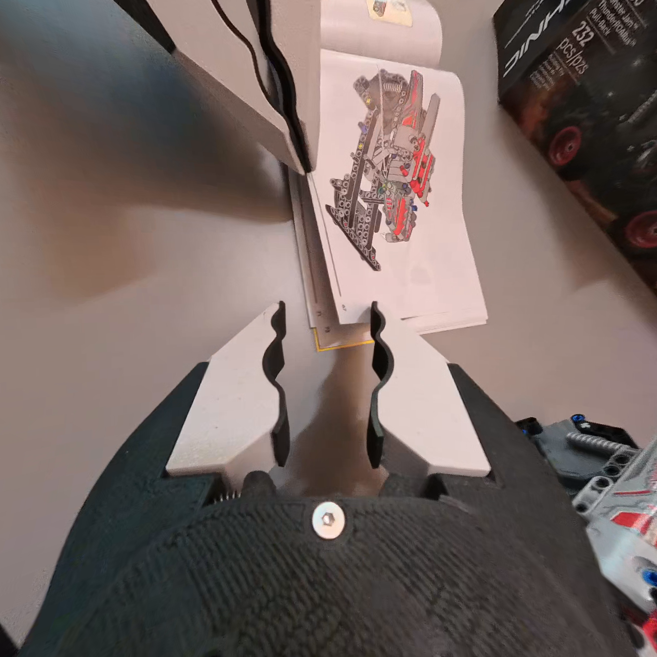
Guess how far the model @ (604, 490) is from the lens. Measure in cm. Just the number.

12.3

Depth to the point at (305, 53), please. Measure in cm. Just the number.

10.6

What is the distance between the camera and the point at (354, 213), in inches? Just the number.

6.8

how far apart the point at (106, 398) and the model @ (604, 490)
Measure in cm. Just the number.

23.0

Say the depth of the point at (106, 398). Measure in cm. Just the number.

12.9

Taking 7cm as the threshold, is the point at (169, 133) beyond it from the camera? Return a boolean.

true

